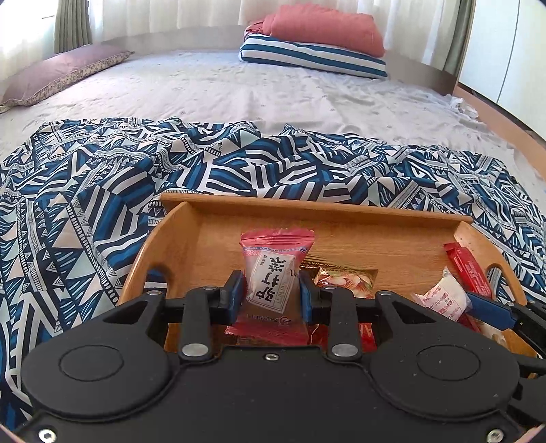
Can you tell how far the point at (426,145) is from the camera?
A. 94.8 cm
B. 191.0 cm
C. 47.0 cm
C. 47.0 cm

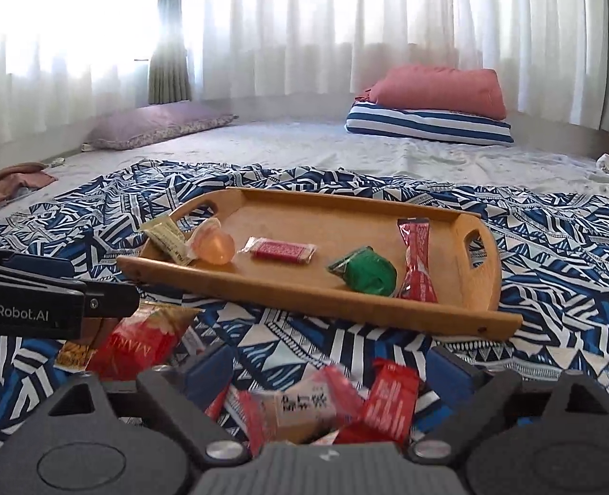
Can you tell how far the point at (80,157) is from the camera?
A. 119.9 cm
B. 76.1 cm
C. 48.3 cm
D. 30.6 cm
A. 119.9 cm

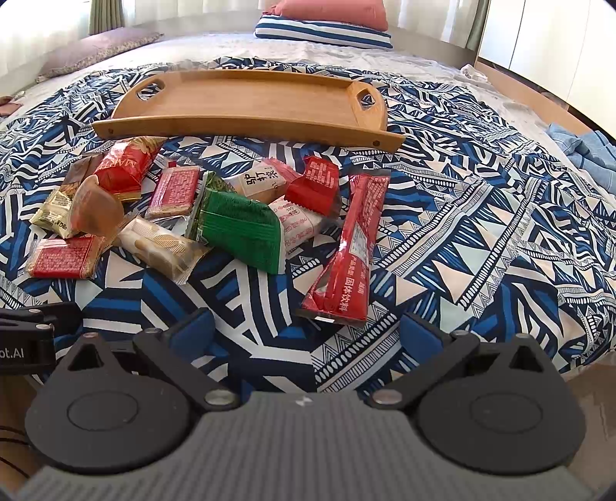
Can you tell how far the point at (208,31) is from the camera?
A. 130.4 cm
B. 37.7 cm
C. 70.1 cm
A. 130.4 cm

